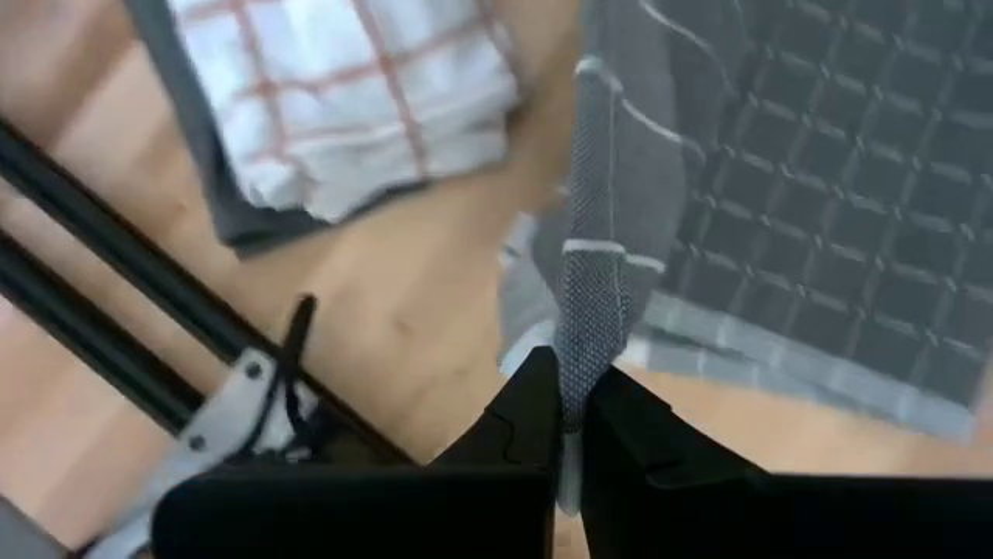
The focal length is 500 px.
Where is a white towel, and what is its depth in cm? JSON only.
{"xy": [360, 87], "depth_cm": 26.6}
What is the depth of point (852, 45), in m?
0.286
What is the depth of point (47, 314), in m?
0.306
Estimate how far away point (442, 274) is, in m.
0.314
